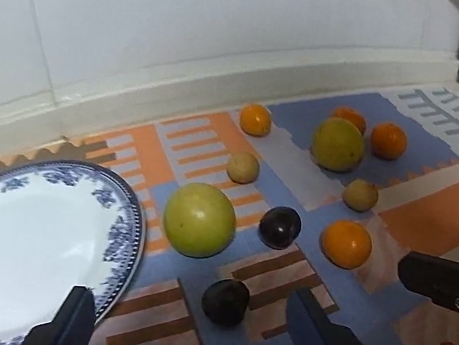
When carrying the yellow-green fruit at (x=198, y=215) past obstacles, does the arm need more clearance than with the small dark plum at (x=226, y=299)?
Yes.
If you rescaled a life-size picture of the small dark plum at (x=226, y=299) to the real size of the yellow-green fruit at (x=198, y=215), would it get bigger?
Yes.
